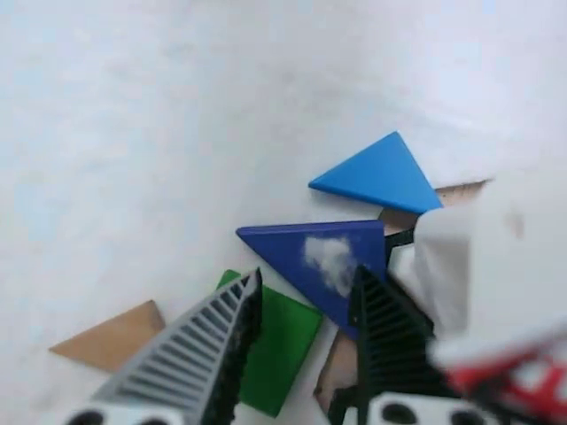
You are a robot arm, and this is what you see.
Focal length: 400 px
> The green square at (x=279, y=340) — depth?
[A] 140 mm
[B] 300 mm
A
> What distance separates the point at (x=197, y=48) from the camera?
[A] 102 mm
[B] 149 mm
B
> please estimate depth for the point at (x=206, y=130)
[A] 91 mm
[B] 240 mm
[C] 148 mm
C
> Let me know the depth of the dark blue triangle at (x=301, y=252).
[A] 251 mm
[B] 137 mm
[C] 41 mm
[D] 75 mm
B
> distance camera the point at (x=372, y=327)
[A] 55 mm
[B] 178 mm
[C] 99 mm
C
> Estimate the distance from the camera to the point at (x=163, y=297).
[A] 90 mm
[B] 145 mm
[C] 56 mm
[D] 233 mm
B
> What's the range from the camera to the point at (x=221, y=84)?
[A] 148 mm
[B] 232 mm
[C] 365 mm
A
